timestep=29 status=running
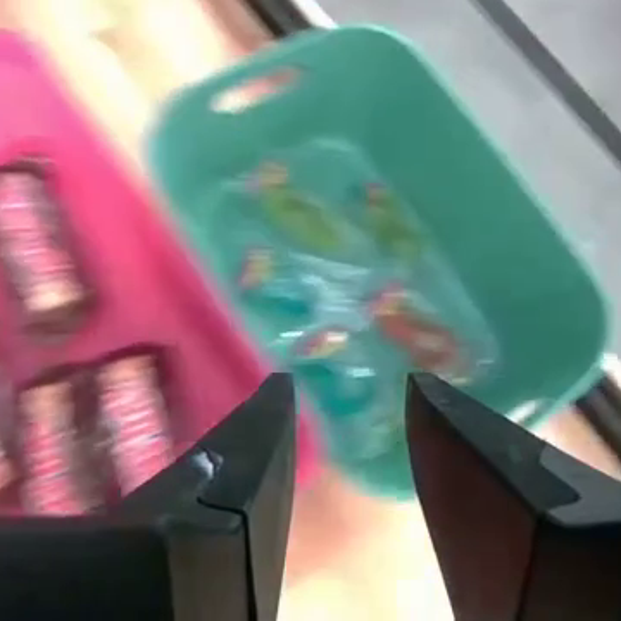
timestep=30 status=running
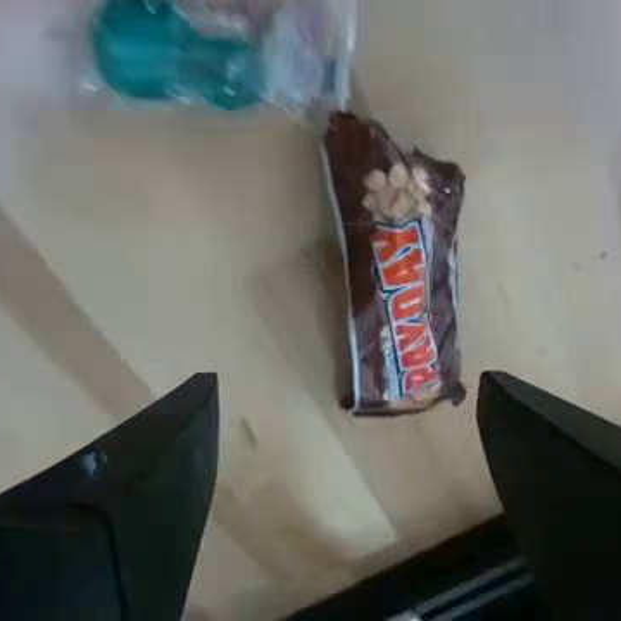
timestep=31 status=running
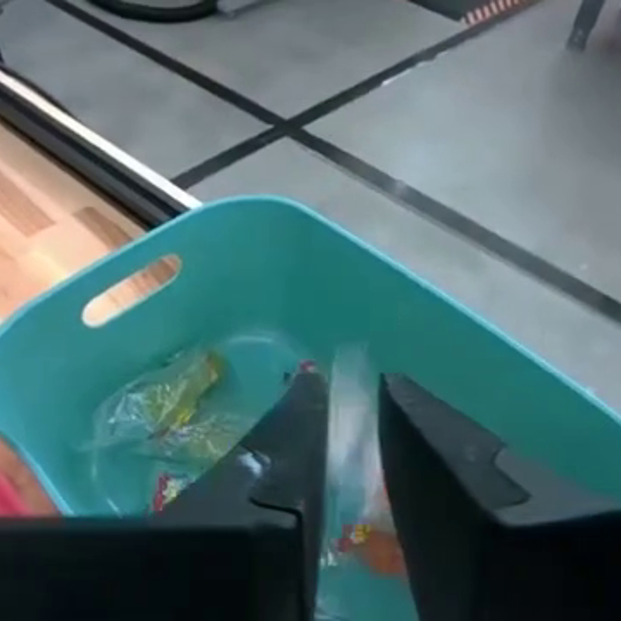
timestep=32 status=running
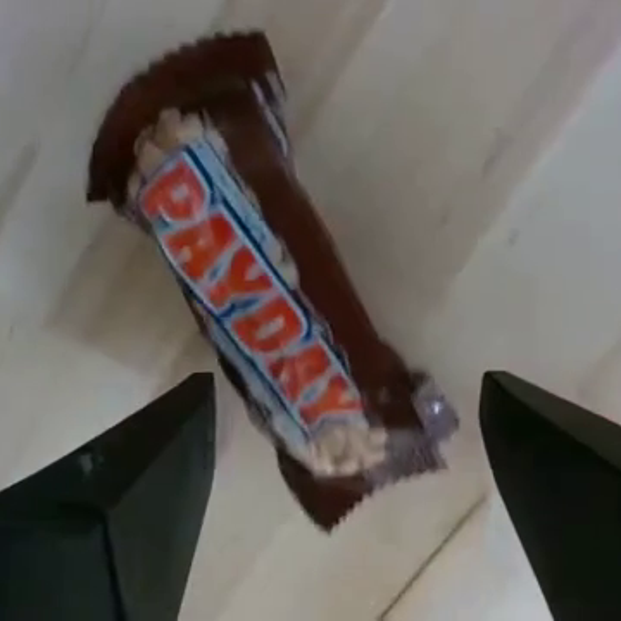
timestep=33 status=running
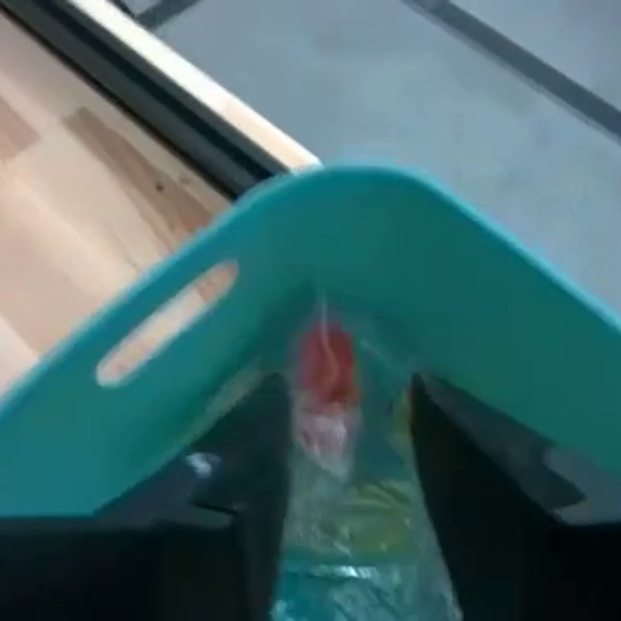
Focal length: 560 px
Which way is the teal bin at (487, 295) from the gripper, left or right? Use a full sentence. In this image, the teal bin at (487, 295) sits on the gripper's right.
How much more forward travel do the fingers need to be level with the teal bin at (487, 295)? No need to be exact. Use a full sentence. The teal bin at (487, 295) lies ahead of the gripper tips, along the gripper axis, by 5 cm.
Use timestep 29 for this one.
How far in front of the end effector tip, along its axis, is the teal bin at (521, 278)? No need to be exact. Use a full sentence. Counting only the direction the gripper points, the teal bin at (521, 278) is ahead of the jaw tips by 17 cm.
